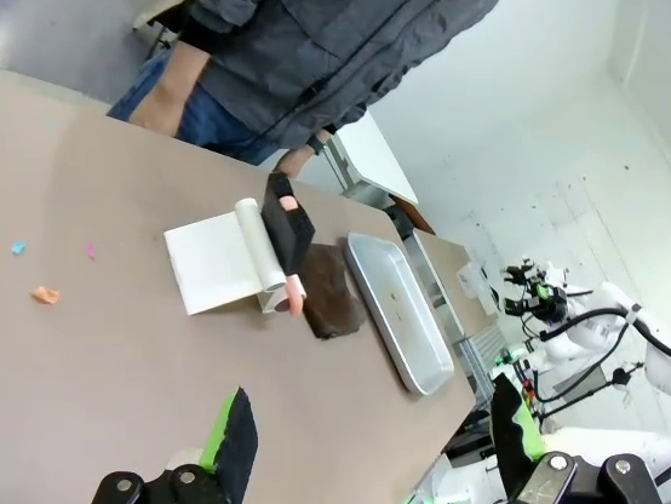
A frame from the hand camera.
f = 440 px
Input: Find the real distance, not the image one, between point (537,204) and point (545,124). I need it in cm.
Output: Estimated: 81.7 cm.
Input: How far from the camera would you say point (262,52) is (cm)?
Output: 64.8 cm.
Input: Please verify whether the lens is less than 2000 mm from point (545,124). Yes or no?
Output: No.
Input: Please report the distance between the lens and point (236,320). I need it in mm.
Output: Around 509 mm.
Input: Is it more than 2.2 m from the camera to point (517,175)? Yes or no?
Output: Yes.
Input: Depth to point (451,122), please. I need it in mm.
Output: It's about 3807 mm away.
